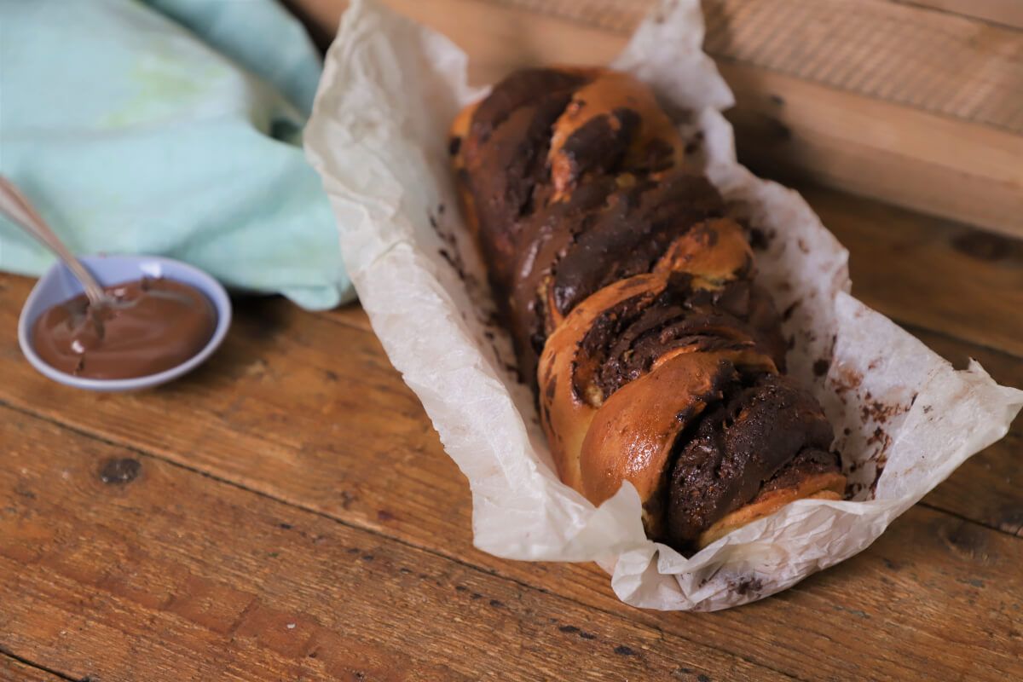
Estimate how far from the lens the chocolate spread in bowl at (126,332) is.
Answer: About 66.2 centimeters
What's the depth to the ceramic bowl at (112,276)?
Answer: About 71.2 centimeters
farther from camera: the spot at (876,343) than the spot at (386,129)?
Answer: No
